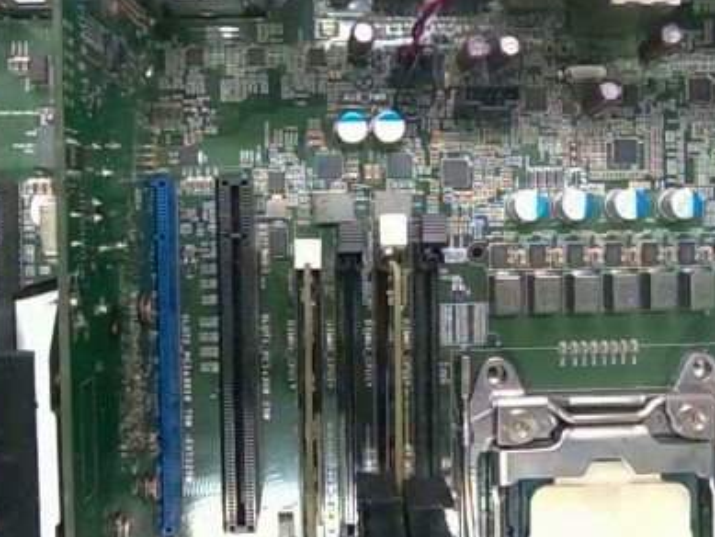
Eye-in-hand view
Say how far the processor socket at [607, 493] is from pixel [386, 383]. Answer in m.
=> Roughly 0.064 m in a straight line.
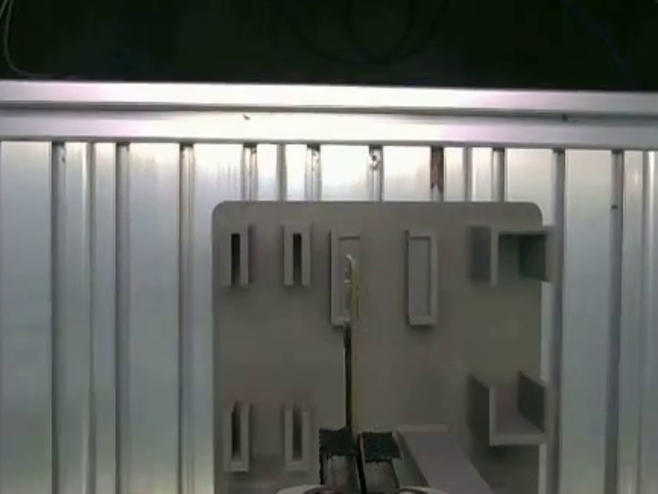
Say how far the flat grey plastic fixture block at [281, 364] is from the ribbed aluminium tabletop at [32, 310]. Answer in m.
=> Roughly 0.159 m in a straight line.
